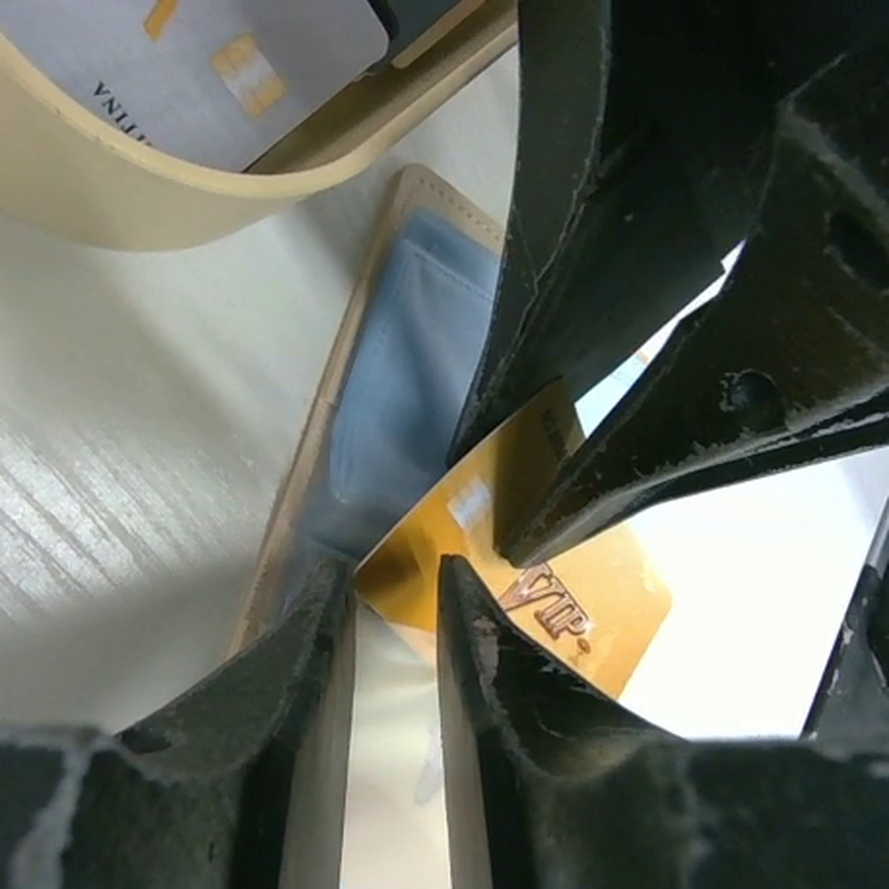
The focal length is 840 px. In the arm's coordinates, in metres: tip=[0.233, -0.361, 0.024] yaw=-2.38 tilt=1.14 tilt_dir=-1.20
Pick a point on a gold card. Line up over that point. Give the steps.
Gold card: at (589, 600)
Going straight down, the gripper lands at: (394, 573)
Offset right in the picture ≈ 0.054 m
Offset up in the picture ≈ -0.007 m
Picture right, in the arm's axes = (cos(yaw), sin(yaw)) = (cos(-2.38), sin(-2.38)) = (-0.724, -0.690)
Picture up, in the arm's axes = (-sin(yaw), cos(yaw)) = (0.690, -0.724)
Move = offset right · picture right + offset up · picture up = 0.054 · (-0.724, -0.690) + (-0.007) · (0.690, -0.724) = (-0.044, -0.032) m
Goal = tip + move = (0.233, -0.361) + (-0.044, -0.032) = (0.189, -0.393) m
Distance to move = √((-0.044)² + (-0.032)²) = 0.054 m
Lined up before moving (within 0.02 m)? 0.054 ≥ 0.02, so no
